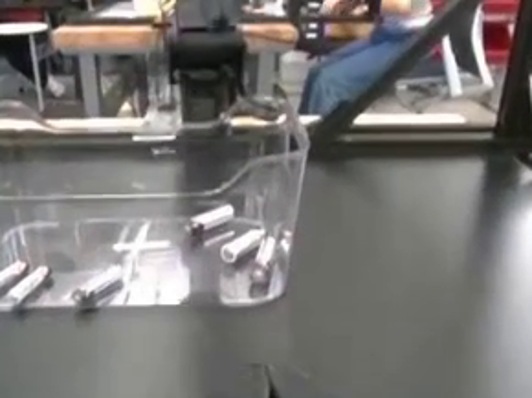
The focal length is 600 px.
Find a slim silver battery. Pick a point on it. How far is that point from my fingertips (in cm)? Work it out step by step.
Where the fingertips would meet: at (266, 393), depth: about 11.0 cm
Slim silver battery: at (92, 290), depth: about 42.7 cm
Forward = object depth - fingertip depth = 42.7 - 11.0 = 31.7 cm
Right of the fingertips: about -9.5 cm
Down from the fingertips: about -1.8 cm
Straight-line distance = sqrt(forward^2 + right^2 + down^2) = sqrt(31.7^2 + (-9.5)^2 + (-1.8)^2) = 33.1 cm
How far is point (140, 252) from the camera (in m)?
0.42
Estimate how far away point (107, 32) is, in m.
2.09
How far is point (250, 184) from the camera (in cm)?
38.2
